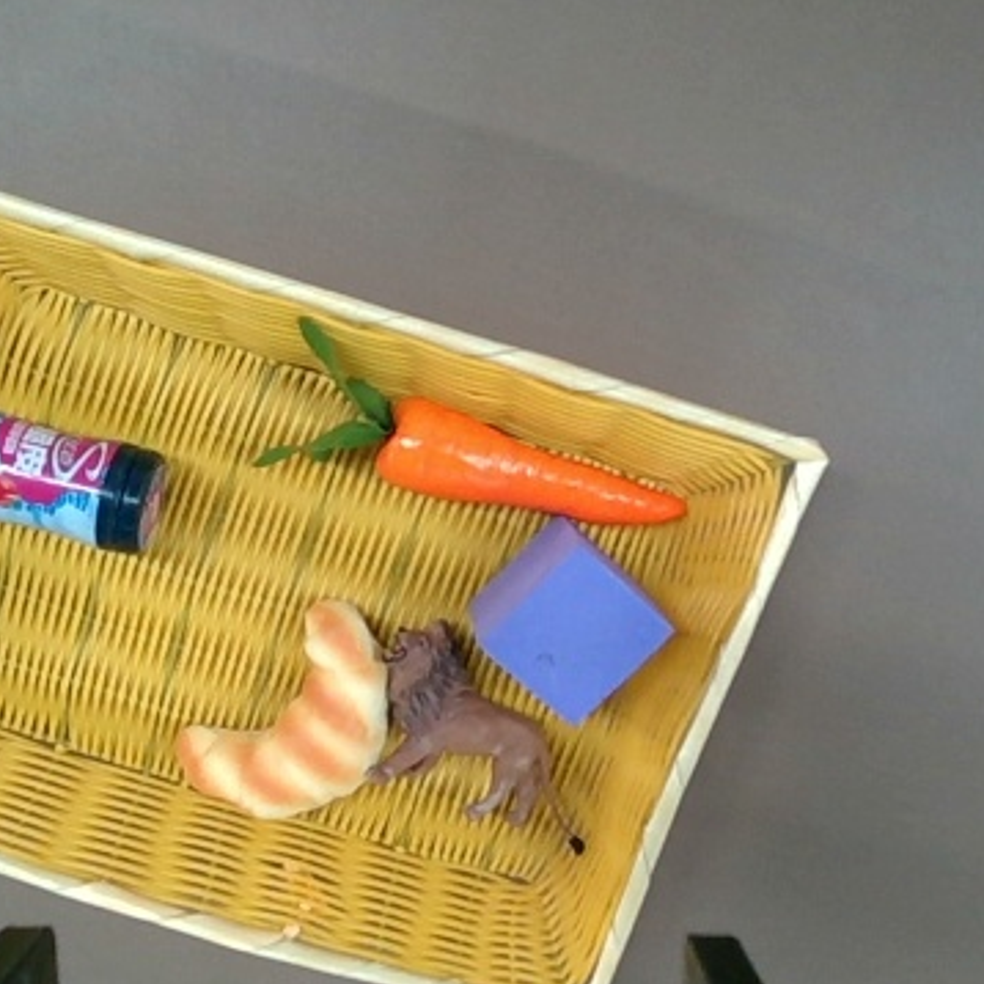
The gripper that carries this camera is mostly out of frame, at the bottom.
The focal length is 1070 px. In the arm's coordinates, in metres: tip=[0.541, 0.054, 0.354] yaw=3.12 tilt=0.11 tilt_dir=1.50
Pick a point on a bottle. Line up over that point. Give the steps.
Bottle: at (94, 490)
Going straight down, the gripper lands at: (425, 535)
Gap right in the picture ≈ -0.138 m
Gap up in the picture ≈ 0.030 m
Picture right, in the arm's axes = (cos(yaw), sin(yaw)) = (cos(3.12), sin(3.12)) = (-1.000, 0.022)
Picture up, in the arm's axes = (-sin(yaw), cos(yaw)) = (-0.022, -1.000)
Move = gap right * picture right + gap up * picture up = -0.138 * (-1.000, 0.022) + 0.030 * (-0.022, -1.000) = (0.137, -0.033) m
New position = tip + move = (0.541, 0.054) + (0.137, -0.033) = (0.678, 0.021) m
Distance to move = sqrt(0.137^2 + (-0.033)^2) = 0.141 m
Lined up before moving (within 0.02 m)? 0.141 >= 0.02, so no
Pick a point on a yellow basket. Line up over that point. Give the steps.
Yellow basket: at (1, 674)
Going straight down, the gripper lands at: (425, 535)
Gap right in the picture ≈ -0.210 m
Gap up in the picture ≈ -0.069 m
Picture right, in the arm's axes = (cos(yaw), sin(yaw)) = (cos(3.12), sin(3.12)) = (-1.000, 0.022)
Picture up, in the arm's axes = (-sin(yaw), cos(yaw)) = (-0.022, -1.000)
Move = gap right * picture right + gap up * picture up = -0.210 * (-1.000, 0.022) + (-0.069) * (-0.022, -1.000) = (0.212, 0.064) m
New position = tip + move = (0.541, 0.054) + (0.212, 0.064) = (0.753, 0.118) m
Distance to move = sqrt(0.212^2 + 0.064^2) = 0.221 m
Lined up before moving (within 0.02 m)? 0.221 >= 0.02, so no
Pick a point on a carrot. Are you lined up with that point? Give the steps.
Carrot: at (435, 449)
Going straight down, the gripper lands at: (425, 535)
Gap right in the picture ≈ 0.006 m
Gap up in the picture ≈ 0.044 m
Picture right, in the arm's axes = (cos(yaw), sin(yaw)) = (cos(3.12), sin(3.12)) = (-1.000, 0.022)
Picture up, in the arm's axes = (-sin(yaw), cos(yaw)) = (-0.022, -1.000)
Move = gap right * picture right + gap up * picture up = 0.006 * (-1.000, 0.022) + 0.044 * (-0.022, -1.000) = (-0.007, -0.044) m
New position = tip + move = (0.541, 0.054) + (-0.007, -0.044) = (0.534, 0.010) m
Distance to move = sqrt((-0.007)^2 + (-0.044)^2) = 0.045 m
Lined up (within 0.02 m)? 0.045 >= 0.02, so no
